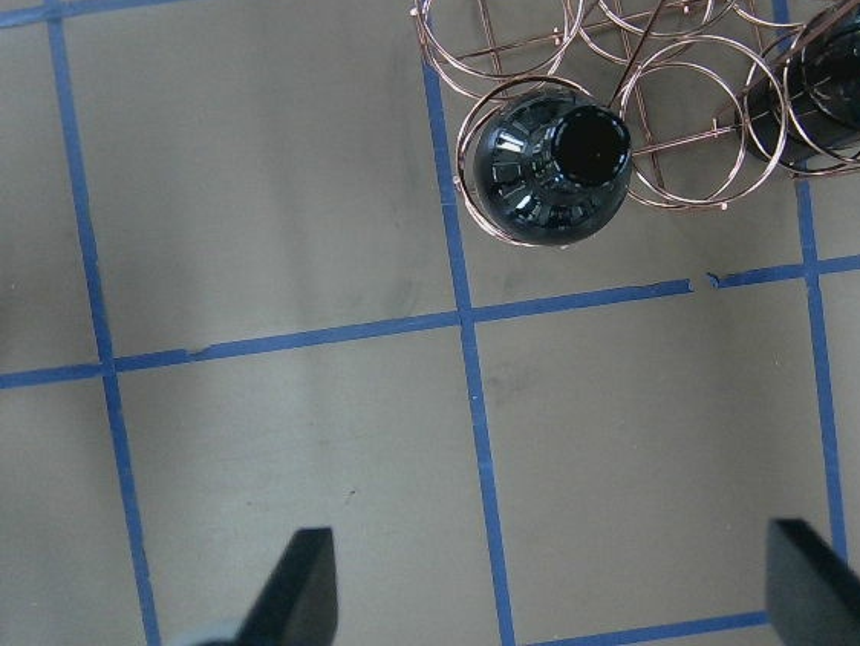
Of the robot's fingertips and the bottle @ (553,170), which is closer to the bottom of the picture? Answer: The robot's fingertips are closer to the bottom edge than the bottle @ (553,170).
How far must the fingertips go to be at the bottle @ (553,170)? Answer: The gap is 117 mm.
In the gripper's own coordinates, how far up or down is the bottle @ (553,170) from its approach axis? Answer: It's 87 mm up.
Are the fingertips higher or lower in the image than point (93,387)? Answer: The fingertips are lower in the image.
